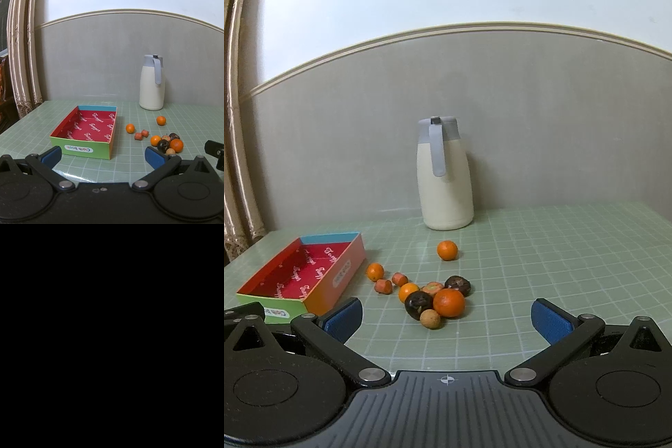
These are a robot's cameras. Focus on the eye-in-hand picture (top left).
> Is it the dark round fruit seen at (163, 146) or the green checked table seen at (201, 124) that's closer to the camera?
the dark round fruit
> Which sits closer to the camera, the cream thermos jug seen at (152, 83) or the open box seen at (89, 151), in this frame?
the open box
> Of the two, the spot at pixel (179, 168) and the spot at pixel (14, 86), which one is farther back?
the spot at pixel (14, 86)
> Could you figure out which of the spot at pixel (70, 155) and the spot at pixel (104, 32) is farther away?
the spot at pixel (104, 32)
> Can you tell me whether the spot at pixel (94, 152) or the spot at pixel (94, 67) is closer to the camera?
the spot at pixel (94, 152)
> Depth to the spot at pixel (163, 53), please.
24.9 inches
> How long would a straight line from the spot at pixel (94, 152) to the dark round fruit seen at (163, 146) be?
7.3 inches
